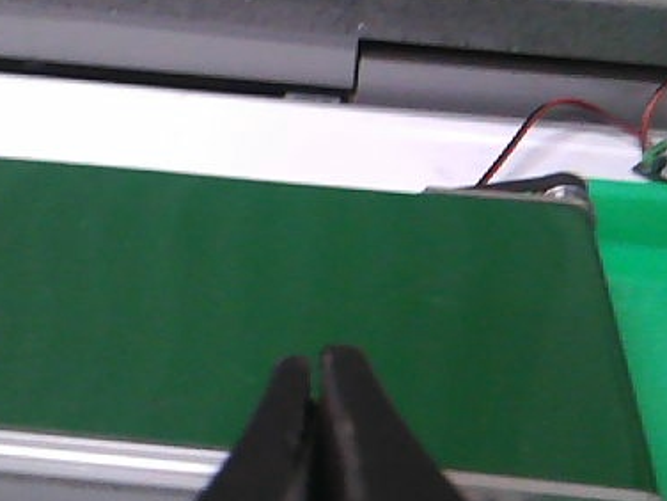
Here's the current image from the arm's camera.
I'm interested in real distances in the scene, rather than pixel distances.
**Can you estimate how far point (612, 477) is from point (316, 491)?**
219 millimetres

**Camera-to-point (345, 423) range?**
94 millimetres

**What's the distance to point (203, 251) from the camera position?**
351 millimetres

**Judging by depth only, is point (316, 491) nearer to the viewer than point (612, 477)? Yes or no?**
yes

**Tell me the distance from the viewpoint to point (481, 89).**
529 millimetres

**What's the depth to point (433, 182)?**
489 millimetres

